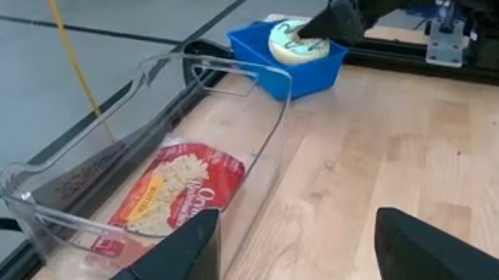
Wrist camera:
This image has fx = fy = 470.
<question>Sideways adjustment for the red food packet?</question>
<answer>Left: 0.073 metres.</answer>
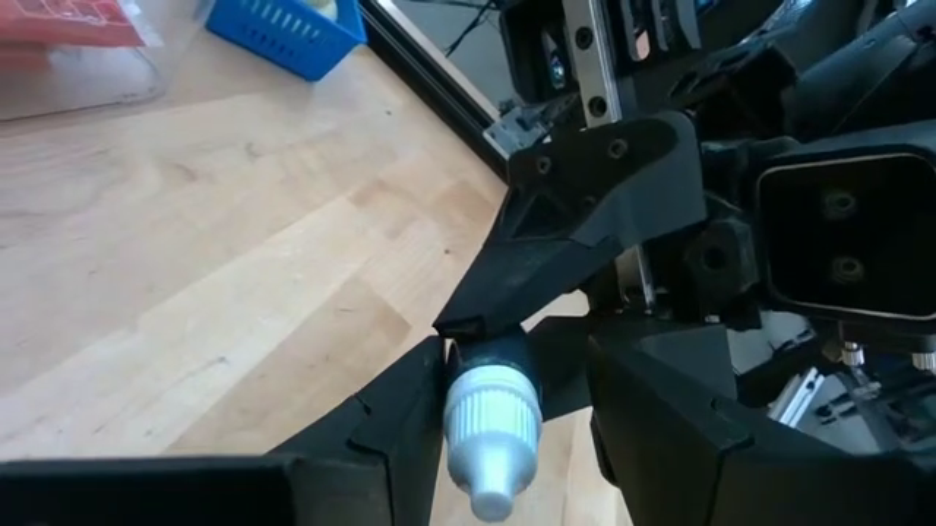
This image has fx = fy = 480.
<question>Sideways adjustment for the white cap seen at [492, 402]?</question>
<answer>Left: 0.006 metres.</answer>
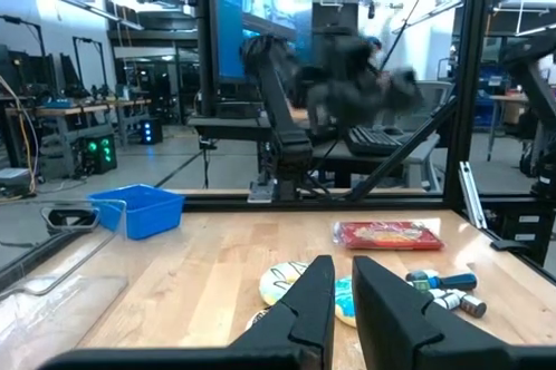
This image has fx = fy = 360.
<question>Sideways adjustment for the donut seen at [280, 276]?</question>
<answer>Left: 0.045 metres.</answer>
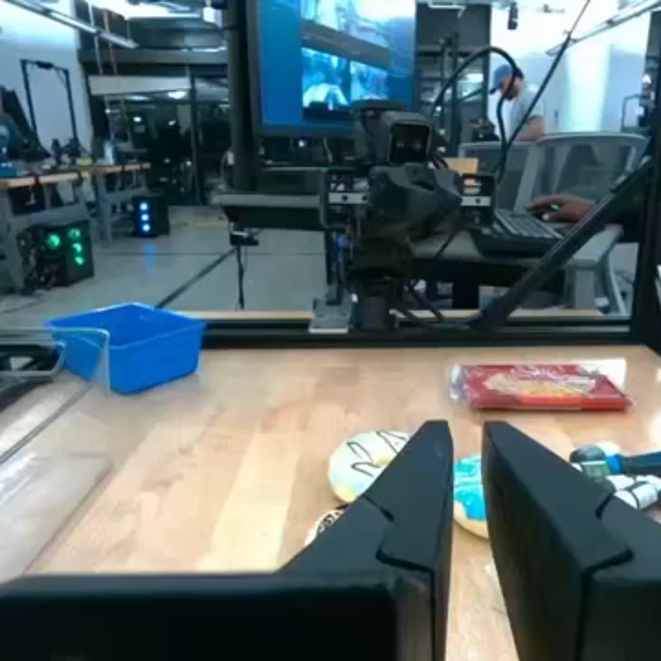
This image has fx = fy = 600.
<question>Sideways adjustment for the donut seen at [360, 458]?</question>
<answer>Left: 0.048 metres.</answer>
